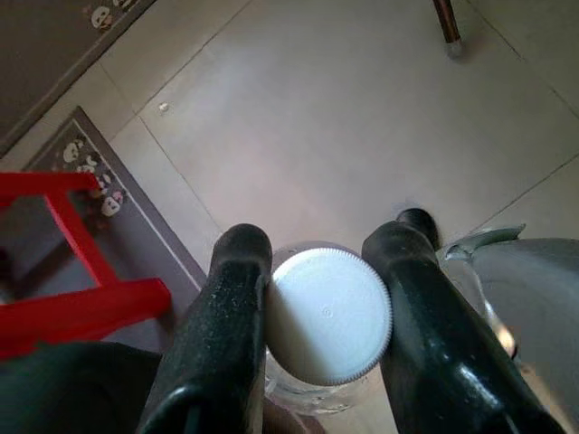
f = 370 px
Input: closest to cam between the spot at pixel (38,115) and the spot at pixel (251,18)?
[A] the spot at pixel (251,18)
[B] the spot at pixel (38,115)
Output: A
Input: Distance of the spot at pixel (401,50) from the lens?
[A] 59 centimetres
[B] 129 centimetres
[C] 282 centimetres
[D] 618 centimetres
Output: A
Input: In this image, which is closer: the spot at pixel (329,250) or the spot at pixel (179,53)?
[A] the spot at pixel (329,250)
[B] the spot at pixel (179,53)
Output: A
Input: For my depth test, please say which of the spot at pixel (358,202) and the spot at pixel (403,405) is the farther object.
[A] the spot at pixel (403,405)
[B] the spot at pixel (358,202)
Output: B
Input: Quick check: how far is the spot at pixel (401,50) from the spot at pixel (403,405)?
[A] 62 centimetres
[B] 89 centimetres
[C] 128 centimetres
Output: A
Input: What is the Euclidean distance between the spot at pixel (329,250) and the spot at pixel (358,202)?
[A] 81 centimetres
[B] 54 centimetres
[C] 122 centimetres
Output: B
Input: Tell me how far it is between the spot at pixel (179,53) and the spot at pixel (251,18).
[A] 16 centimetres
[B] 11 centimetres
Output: A
